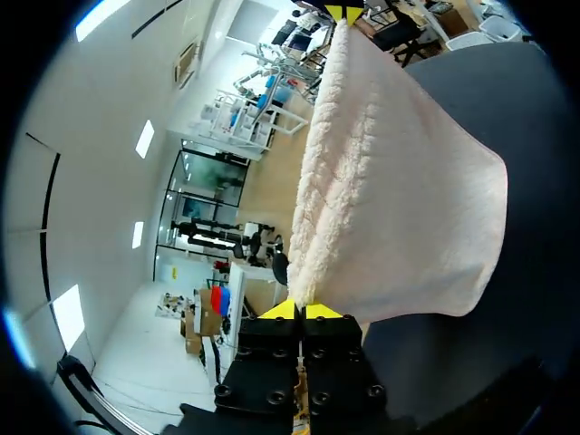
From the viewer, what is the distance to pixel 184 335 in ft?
7.456

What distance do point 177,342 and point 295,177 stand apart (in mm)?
3148

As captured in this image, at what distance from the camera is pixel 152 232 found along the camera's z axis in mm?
3881

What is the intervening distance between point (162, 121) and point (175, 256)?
10.828 ft

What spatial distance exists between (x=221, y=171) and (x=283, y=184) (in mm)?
2602

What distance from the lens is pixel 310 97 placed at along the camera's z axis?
244.1 centimetres

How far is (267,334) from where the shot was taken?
0.071m

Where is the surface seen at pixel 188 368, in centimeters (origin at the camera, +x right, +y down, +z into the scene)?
(-144.7, 191.1, 170.1)

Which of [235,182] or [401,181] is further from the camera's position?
[235,182]

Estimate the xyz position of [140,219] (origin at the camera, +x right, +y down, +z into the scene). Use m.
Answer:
(-3.317, -0.105, 3.032)

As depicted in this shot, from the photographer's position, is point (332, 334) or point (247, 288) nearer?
point (332, 334)

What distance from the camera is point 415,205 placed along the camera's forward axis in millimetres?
132

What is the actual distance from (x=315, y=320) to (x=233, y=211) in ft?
16.743

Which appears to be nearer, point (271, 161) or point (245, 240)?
point (245, 240)

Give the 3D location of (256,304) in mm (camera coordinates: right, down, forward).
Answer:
(-643, 1261, 2789)

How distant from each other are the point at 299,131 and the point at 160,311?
420.7 centimetres

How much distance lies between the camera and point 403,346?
12.54 inches

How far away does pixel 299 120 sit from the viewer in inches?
105.18

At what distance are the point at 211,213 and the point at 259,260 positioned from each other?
2521 mm

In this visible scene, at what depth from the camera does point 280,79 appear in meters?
2.343

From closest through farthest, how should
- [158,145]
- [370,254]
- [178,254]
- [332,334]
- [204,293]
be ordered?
1. [332,334]
2. [370,254]
3. [204,293]
4. [158,145]
5. [178,254]

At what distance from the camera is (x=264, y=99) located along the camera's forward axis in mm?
2432

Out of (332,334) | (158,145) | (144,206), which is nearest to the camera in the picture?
(332,334)
